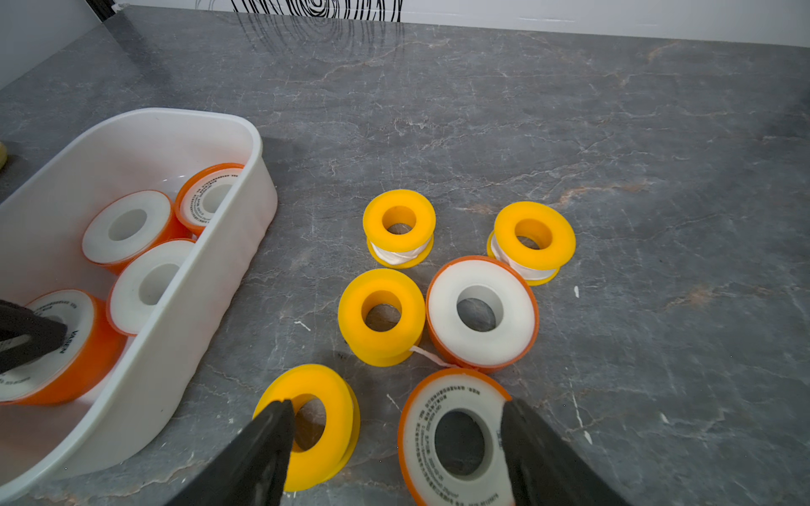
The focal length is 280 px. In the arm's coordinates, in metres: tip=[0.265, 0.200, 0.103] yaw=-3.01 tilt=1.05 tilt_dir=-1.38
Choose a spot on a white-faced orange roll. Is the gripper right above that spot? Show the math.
White-faced orange roll: at (136, 222)
Spot straight below the gripper: (411, 428)
Offset right in the picture ≈ -0.229 m
Offset up in the picture ≈ 0.138 m
Picture right, in the arm's axes = (cos(yaw), sin(yaw)) = (cos(-3.01), sin(-3.01)) = (-0.991, -0.131)
Picture up, in the arm's axes = (-sin(yaw), cos(yaw)) = (0.131, -0.991)
Move = offset right · picture right + offset up · picture up = -0.229 · (-0.991, -0.131) + 0.138 · (0.131, -0.991) = (0.245, -0.107) m
New position = tip + move = (0.265, 0.200) + (0.245, -0.107) = (0.510, 0.093) m
Length of the move = √(0.245² + (-0.107)²) = 0.267 m
Lined up (within 0.02 m)? 0.267 ≥ 0.02, so no
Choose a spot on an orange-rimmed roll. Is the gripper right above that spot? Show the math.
Orange-rimmed roll: at (479, 278)
Spot straight below the gripper: (411, 428)
Offset right in the picture ≈ 0.049 m
Offset up in the picture ≈ 0.086 m
Picture right, in the arm's axes = (cos(yaw), sin(yaw)) = (cos(-3.01), sin(-3.01)) = (-0.991, -0.131)
Picture up, in the arm's axes = (-sin(yaw), cos(yaw)) = (0.131, -0.991)
Move = offset right · picture right + offset up · picture up = 0.049 · (-0.991, -0.131) + 0.086 · (0.131, -0.991) = (-0.037, -0.092) m
New position = tip + move = (0.265, 0.200) + (-0.037, -0.092) = (0.228, 0.108) m
Length of the move = √((-0.037)² + (-0.092)²) = 0.099 m
Lined up (within 0.02 m)? 0.099 ≥ 0.02, so no
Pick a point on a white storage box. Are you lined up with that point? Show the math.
White storage box: at (147, 148)
Spot straight below the gripper: (411, 428)
Offset right in the picture ≈ -0.238 m
Offset up in the picture ≈ 0.206 m
Picture right, in the arm's axes = (cos(yaw), sin(yaw)) = (cos(-3.01), sin(-3.01)) = (-0.991, -0.131)
Picture up, in the arm's axes = (-sin(yaw), cos(yaw)) = (0.131, -0.991)
Move = offset right · picture right + offset up · picture up = -0.238 · (-0.991, -0.131) + 0.206 · (0.131, -0.991) = (0.263, -0.173) m
New position = tip + move = (0.265, 0.200) + (0.263, -0.173) = (0.528, 0.027) m
Length of the move = √(0.263² + (-0.173)²) = 0.315 m
Lined up (within 0.02 m)? 0.315 ≥ 0.02, so no
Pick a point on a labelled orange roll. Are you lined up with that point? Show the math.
Labelled orange roll: at (203, 192)
Spot straight below the gripper: (411, 428)
Offset right in the picture ≈ -0.178 m
Offset up in the picture ≈ 0.166 m
Picture right, in the arm's axes = (cos(yaw), sin(yaw)) = (cos(-3.01), sin(-3.01)) = (-0.991, -0.131)
Picture up, in the arm's axes = (-sin(yaw), cos(yaw)) = (0.131, -0.991)
Move = offset right · picture right + offset up · picture up = -0.178 · (-0.991, -0.131) + 0.166 · (0.131, -0.991) = (0.198, -0.141) m
New position = tip + move = (0.265, 0.200) + (0.198, -0.141) = (0.463, 0.059) m
Length of the move = √(0.198² + (-0.141)²) = 0.243 m
Lined up (within 0.02 m)? 0.243 ≥ 0.02, so no
